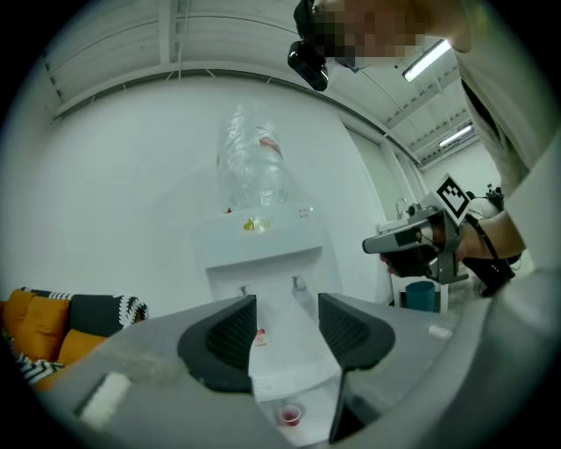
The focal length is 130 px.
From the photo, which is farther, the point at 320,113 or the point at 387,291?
the point at 320,113

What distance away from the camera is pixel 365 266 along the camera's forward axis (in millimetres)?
853

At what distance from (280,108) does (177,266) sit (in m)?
1.445

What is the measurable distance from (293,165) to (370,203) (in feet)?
2.550

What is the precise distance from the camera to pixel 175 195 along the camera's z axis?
54.5 centimetres

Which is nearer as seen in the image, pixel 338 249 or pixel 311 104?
pixel 338 249

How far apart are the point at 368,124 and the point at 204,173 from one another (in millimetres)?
2741

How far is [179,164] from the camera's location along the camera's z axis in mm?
583

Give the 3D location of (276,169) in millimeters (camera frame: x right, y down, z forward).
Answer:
(-19, -175, 385)

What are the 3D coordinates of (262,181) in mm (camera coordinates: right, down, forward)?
(-56, -127, 355)

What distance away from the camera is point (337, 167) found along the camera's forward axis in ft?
3.318

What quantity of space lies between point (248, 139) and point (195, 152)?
20.65 inches

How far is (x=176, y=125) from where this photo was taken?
0.623 metres

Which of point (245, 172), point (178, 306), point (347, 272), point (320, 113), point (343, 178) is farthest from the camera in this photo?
point (320, 113)

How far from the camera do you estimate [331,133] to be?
3.778ft

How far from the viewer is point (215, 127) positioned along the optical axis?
0.715 m

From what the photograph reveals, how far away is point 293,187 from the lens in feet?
2.588
